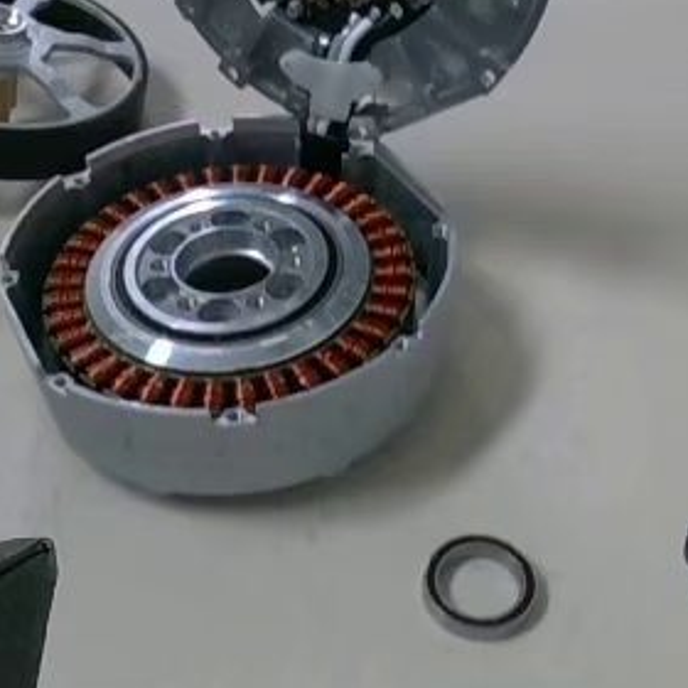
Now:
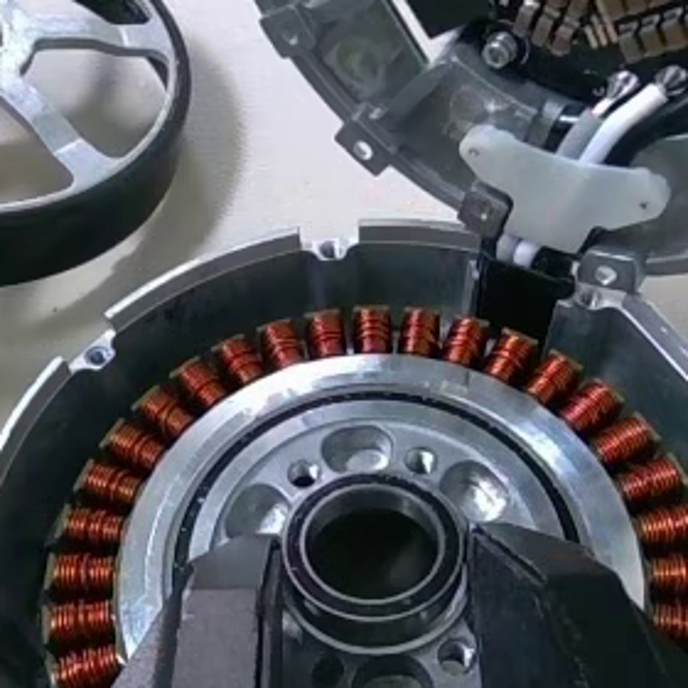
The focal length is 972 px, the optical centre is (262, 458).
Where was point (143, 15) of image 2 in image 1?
[120, 37]
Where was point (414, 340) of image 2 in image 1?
[262, 176]
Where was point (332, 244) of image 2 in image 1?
[218, 130]
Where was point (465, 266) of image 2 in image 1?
[293, 141]
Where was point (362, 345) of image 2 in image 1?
[232, 179]
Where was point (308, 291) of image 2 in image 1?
[205, 158]
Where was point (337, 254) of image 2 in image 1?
[221, 136]
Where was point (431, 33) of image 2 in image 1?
[261, 2]
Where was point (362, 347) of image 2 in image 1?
[232, 180]
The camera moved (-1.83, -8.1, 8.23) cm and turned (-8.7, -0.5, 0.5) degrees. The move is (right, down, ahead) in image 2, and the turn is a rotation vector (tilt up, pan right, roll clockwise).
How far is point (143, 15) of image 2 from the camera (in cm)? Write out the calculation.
Match in image 1: (120, 37)
Lens distortion: small
Without the rotation = (120, 37) rotated by (8.7, 0.5, -0.5) degrees = (113, -150)
Disparity in y = -150 - 15 = -165 px
Pixels from centre = -150 - 458 = -608 px
Depth = (focal length × move down - pixels from centre × move ahead) / disparity = (972 × (-8.1) - (-608) × 8.23) / (-165) = (-7873.2 - (-5003.84)) / (-165) = -2869.36 / (-165) = 17.4 cm
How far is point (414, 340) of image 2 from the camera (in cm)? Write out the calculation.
Match in image 1: (262, 176)
Lens distortion: small
Without the rotation = (262, 176) rotated by (8.7, 0.5, -0.5) degrees = (267, 7)
Disparity in y = 7 - 340 = -333 px
Pixels from centre = 7 - 458 = -451 px
Depth = (focal length × move down - pixels from centre × move ahead) / disparity = (972 × (-8.1) - (-451) × 8.23) / (-333) = (-7873.2 - (-3711.73)) / (-333) = -4161.47 / (-333) = 12.5 cm
